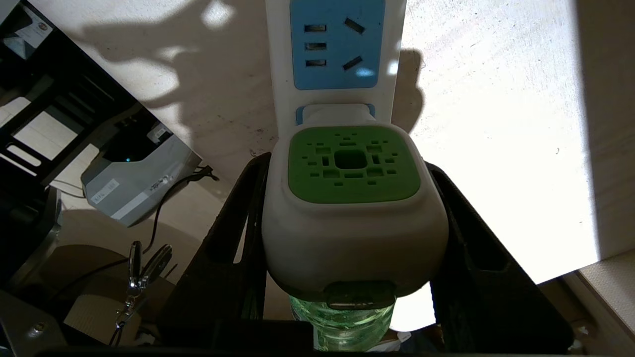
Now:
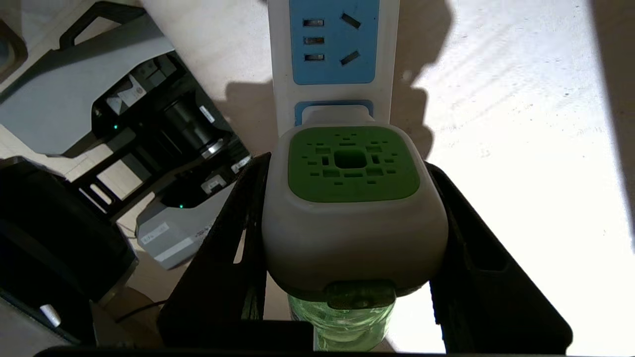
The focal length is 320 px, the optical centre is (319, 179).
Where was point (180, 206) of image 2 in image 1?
[127, 160]
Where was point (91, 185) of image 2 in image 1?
[9, 147]
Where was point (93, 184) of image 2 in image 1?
[12, 145]
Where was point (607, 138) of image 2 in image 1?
[568, 30]
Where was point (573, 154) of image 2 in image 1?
[525, 55]
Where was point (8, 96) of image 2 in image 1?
out of view
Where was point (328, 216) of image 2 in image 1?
moved
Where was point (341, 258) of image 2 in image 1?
on the gripper
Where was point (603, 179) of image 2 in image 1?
[560, 87]
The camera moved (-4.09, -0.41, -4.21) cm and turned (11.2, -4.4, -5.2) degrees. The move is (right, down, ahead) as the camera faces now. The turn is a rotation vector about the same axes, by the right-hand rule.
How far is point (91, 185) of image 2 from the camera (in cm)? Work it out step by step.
In image 1: (9, 147)
Lens distortion: small
Corrected for the turn = (9, 147) rotated by (-11.2, 4.4, 5.2) degrees = (57, 185)
Parallax in x = 57 − 91 = -34 px
Pixels from centre = 57 − 319 = -262 px
Depth = (focal length × move right − pixels from centre × move ahead) / parallax = (320 × (-4.09) − (-262) × (-4.21)) / (-34) = (-1308.8 − 1103.02) / (-34) = -2411.82 / (-34) = 70.9 cm
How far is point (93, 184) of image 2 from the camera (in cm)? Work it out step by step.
In image 1: (12, 145)
Lens distortion: small
Corrected for the turn = (12, 145) rotated by (-11.2, 4.4, 5.2) degrees = (60, 183)
Parallax in x = 60 − 93 = -33 px
Pixels from centre = 60 − 319 = -259 px
Depth = (focal length × move right − pixels from centre × move ahead) / parallax = (320 × (-4.09) − (-259) × (-4.21)) / (-33) = (-1308.8 − 1090.39) / (-33) = -2399.19 / (-33) = 72.7 cm
